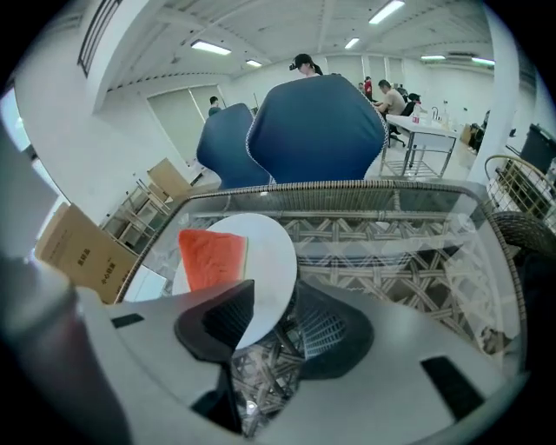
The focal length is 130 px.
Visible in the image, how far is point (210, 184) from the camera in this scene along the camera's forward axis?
2.317 metres

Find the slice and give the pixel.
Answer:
[212, 256]

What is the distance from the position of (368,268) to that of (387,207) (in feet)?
0.278

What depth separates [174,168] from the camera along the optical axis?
2.394m

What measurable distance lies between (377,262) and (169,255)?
0.295 m

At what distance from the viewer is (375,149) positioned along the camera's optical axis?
0.303m

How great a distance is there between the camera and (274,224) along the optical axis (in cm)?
14.4

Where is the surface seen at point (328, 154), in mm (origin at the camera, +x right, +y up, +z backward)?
(165, 205, -377)

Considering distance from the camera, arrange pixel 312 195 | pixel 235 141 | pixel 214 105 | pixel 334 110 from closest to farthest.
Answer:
pixel 312 195
pixel 334 110
pixel 235 141
pixel 214 105

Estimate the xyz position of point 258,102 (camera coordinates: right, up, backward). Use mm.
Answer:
(-778, 4751, -4308)

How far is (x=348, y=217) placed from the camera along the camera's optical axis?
0.460 feet

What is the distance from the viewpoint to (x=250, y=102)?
14.068 feet

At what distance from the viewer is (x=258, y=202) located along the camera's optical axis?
21.0 centimetres

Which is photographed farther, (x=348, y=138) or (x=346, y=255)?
(x=348, y=138)

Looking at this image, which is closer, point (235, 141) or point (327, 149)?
point (327, 149)

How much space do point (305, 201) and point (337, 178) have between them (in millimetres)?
318

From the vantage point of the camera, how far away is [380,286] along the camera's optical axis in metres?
0.086

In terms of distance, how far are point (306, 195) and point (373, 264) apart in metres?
0.120
